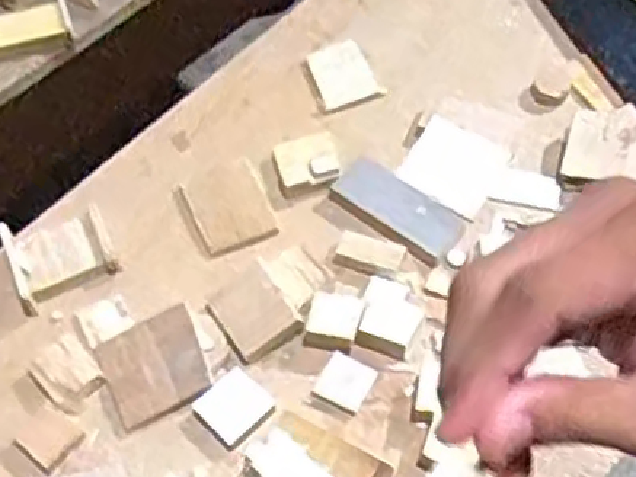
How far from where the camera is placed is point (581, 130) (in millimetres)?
832

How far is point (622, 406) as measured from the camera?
9.87 inches

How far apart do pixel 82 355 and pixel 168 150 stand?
0.698 ft

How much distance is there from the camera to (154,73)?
3.422 ft

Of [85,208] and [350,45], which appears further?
[350,45]

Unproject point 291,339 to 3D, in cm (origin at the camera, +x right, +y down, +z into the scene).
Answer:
(-2.2, 8.5, 75.2)

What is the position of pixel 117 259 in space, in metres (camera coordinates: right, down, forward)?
(-0.176, 0.019, 0.796)

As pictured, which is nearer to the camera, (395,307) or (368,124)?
(395,307)

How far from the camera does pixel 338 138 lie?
2.781 ft

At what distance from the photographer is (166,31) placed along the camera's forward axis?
3.390ft

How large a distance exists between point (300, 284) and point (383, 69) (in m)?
0.257

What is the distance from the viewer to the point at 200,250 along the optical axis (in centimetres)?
80.2

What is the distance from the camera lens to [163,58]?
104.0 cm

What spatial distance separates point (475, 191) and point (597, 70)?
0.183m

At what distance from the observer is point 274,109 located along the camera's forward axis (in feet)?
2.841

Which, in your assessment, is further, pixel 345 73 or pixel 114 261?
pixel 345 73

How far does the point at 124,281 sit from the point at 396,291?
9.32 inches

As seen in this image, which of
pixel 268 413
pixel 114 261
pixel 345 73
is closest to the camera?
pixel 268 413

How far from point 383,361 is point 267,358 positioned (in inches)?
3.82

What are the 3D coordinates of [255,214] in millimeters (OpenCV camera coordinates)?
(-56, -21, 817)

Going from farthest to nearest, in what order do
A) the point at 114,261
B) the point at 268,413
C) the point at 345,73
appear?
the point at 345,73, the point at 114,261, the point at 268,413

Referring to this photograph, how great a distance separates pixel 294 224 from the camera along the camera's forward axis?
2.642 feet

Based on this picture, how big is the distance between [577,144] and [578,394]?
2.006 feet
